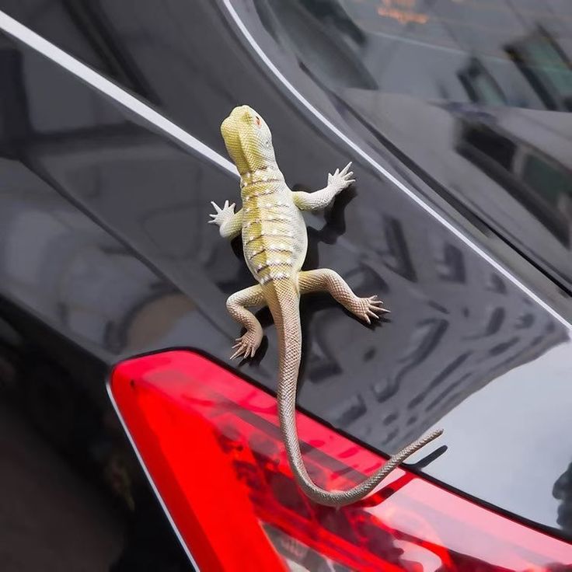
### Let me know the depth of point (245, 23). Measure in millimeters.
about 595 mm

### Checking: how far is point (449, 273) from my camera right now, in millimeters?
about 528 mm

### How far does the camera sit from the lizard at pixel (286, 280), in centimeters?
about 57.5 cm

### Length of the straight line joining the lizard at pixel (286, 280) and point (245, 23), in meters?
about 0.147 m

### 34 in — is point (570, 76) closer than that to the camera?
yes

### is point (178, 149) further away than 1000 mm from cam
no

